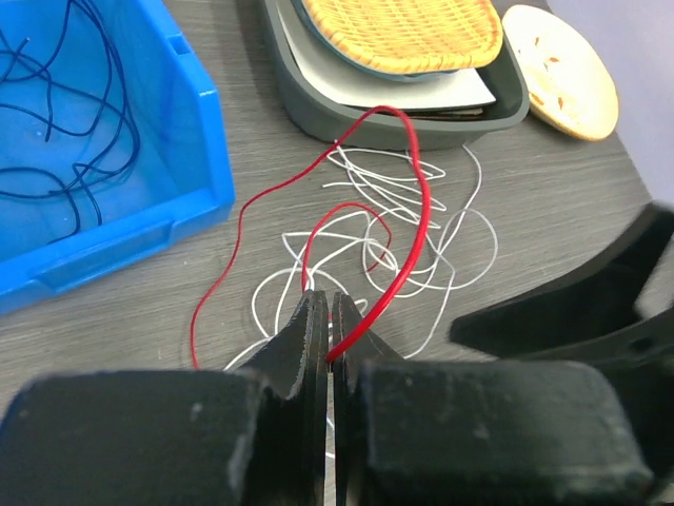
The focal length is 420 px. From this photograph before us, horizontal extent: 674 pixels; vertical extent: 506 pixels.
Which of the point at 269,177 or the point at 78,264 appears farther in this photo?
the point at 269,177

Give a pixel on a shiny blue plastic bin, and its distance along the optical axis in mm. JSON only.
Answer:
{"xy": [201, 138], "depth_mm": 221}

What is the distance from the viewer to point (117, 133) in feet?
0.945

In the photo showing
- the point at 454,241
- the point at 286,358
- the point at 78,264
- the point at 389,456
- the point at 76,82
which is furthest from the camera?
the point at 454,241

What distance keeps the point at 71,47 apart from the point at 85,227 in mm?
137

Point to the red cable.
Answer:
[369,317]

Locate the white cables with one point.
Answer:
(390, 190)

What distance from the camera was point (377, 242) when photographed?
1.141ft

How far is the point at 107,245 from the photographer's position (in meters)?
0.216

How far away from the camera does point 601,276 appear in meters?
0.196

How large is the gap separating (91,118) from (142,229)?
0.122 m

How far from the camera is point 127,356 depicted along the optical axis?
0.249 metres

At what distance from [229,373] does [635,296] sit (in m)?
0.221

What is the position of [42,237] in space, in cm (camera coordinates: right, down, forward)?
(-18.1, -1.1, 25.1)

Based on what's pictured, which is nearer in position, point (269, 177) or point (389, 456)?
point (389, 456)

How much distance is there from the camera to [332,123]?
0.319 meters

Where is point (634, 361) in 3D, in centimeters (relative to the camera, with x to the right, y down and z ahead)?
(9.4, 3.4, 13.0)

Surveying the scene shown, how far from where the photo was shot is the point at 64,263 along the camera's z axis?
206 mm

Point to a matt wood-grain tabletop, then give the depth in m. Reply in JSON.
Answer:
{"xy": [569, 211], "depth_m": 0.463}

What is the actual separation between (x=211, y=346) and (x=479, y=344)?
167 millimetres

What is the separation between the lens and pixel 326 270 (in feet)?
1.052
